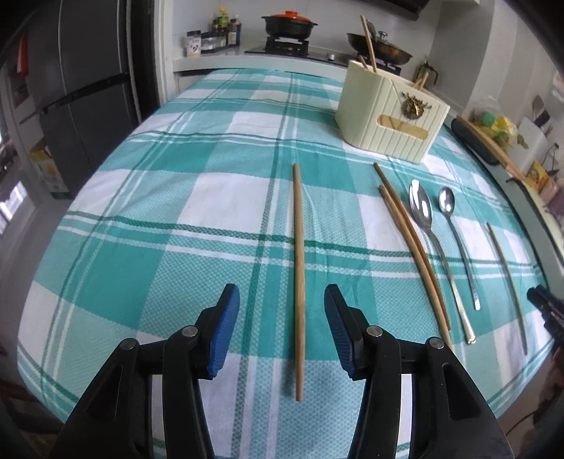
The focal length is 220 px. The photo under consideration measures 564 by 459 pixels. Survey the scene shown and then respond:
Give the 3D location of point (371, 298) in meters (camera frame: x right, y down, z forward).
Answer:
(0.072, 0.052, 0.158)

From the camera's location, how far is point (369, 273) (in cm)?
17.2

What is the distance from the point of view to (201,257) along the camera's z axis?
164 mm

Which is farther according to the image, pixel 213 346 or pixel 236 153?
pixel 236 153

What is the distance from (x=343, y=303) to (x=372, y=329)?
0.83 inches

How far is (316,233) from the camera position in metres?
0.192

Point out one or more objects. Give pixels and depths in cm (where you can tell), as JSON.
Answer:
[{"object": "wooden chopstick", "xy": [299, 282], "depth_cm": 15.6}, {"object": "fridge", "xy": [81, 92]}]

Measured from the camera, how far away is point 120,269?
144mm

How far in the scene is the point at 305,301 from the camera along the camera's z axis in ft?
0.488

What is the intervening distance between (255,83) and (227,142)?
34.0cm

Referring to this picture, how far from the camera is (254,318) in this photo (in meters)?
0.140

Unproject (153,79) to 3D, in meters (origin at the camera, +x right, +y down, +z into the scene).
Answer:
(-0.441, -0.535, 0.518)

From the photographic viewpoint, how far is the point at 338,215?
209 mm

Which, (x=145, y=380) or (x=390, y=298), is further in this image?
(x=390, y=298)

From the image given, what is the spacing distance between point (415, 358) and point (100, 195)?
308 millimetres

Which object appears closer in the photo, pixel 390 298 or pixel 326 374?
pixel 326 374

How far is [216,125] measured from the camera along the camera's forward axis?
297 millimetres

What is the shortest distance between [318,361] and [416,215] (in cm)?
19.2
